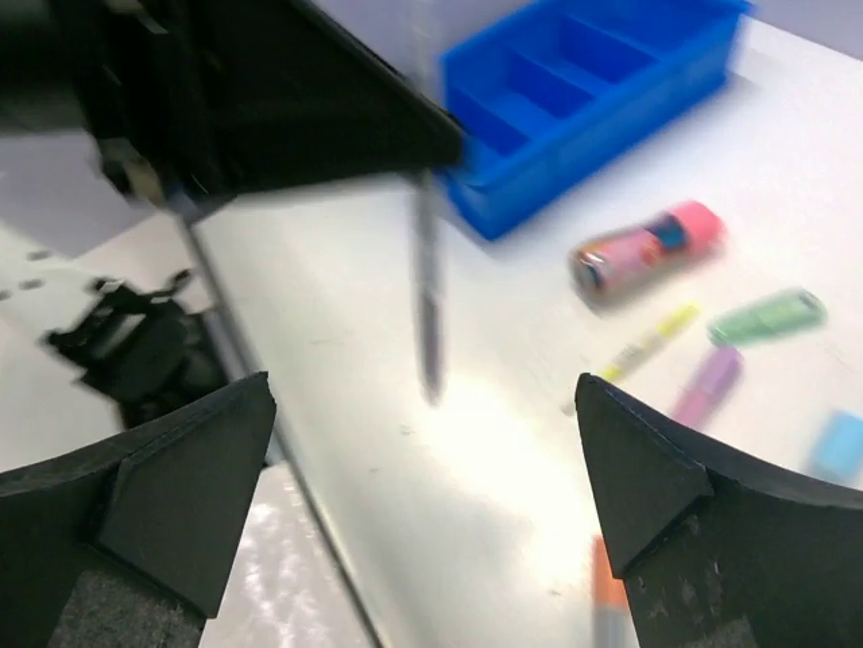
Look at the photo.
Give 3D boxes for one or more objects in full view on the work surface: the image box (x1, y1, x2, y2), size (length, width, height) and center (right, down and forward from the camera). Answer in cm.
1. bottle with pink cap: [570, 201, 724, 298], [13.0, 4.1, 4.4], [18.4, -5.8, 44.8] cm

